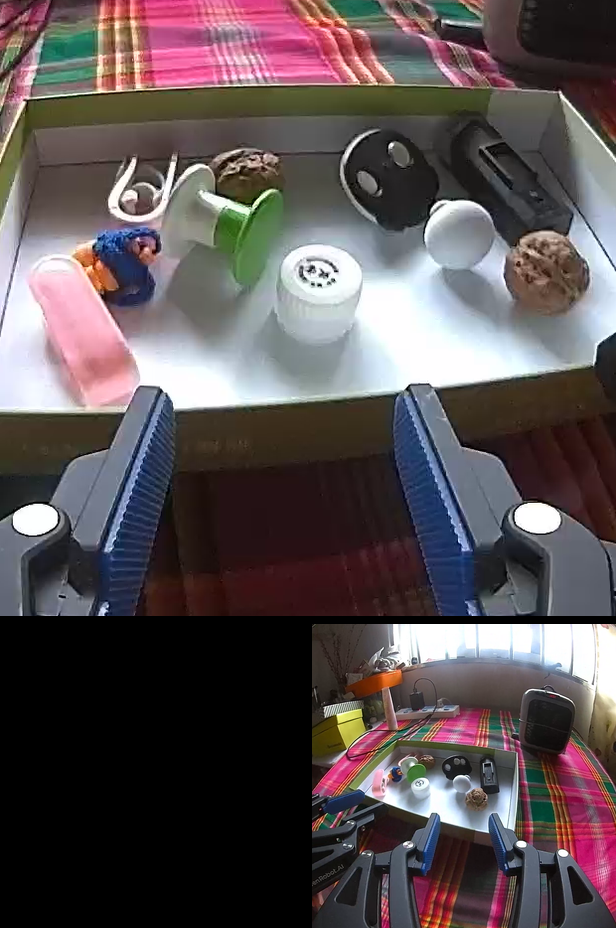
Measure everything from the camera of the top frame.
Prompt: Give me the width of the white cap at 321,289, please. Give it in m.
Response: 0.026 m

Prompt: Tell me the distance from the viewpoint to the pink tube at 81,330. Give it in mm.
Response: 163 mm

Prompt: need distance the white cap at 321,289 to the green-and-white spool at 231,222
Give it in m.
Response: 0.036 m

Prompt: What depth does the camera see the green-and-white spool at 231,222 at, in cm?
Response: 19.5 cm

